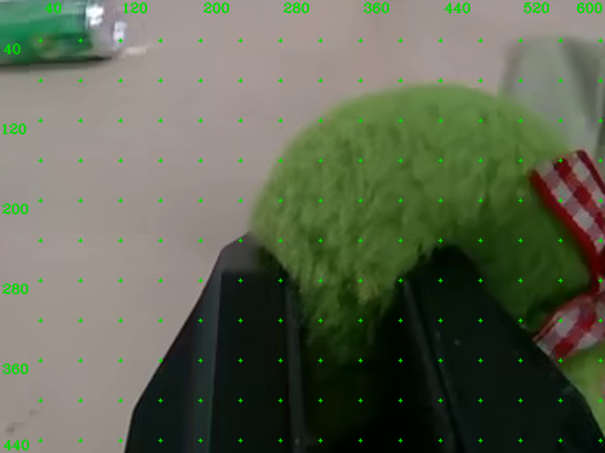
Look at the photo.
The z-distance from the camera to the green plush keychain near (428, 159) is 3.3 in.
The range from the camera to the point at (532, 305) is 3.6 in.
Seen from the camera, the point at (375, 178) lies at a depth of 3.2 in.
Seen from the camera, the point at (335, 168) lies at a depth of 3.3 in.
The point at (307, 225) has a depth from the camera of 3.1 in.
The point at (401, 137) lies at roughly 3.4 in from the camera.
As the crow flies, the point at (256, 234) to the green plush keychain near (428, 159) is 0.9 in.
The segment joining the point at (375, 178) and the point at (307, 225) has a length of 0.4 in.
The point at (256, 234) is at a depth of 3.3 in.
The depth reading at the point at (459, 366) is 2.6 in.
